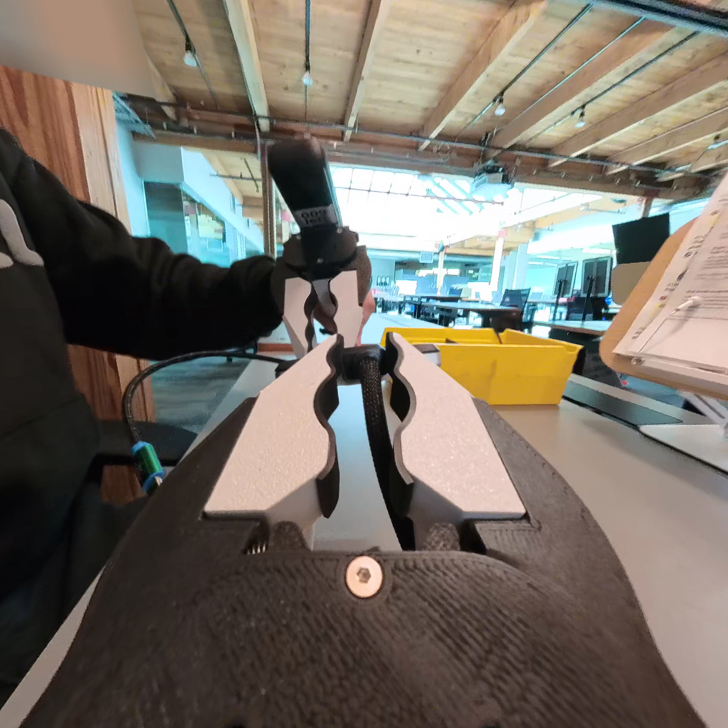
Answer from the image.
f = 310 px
Seen from the camera, the point at (x=110, y=385) lies at a depth of 2.5 ft.
Of the point at (x=81, y=450) and the point at (x=168, y=384), the more remote from the camera is the point at (x=168, y=384).
The straight-line distance between the point at (x=135, y=159) and the point at (x=81, y=450) is 19.7 ft.
Measured from the camera, the point at (x=217, y=50) is 11.2 ft away.
Looking at the point at (x=135, y=159) and the point at (x=722, y=515), what sits nearer the lens is the point at (x=722, y=515).
The scene depth at the point at (x=521, y=108) is 14.1 ft.
